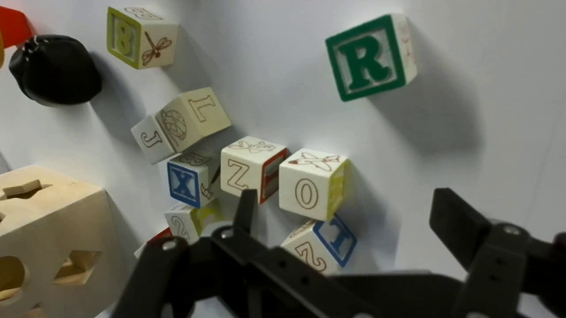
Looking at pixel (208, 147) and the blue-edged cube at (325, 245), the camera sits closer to the blue-edged cube at (325, 245).
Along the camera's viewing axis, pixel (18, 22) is 30.1 cm out.
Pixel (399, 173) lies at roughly 18.5 cm from the camera.
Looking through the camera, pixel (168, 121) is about 21.7 cm away.
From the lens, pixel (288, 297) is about 8.1 cm away.
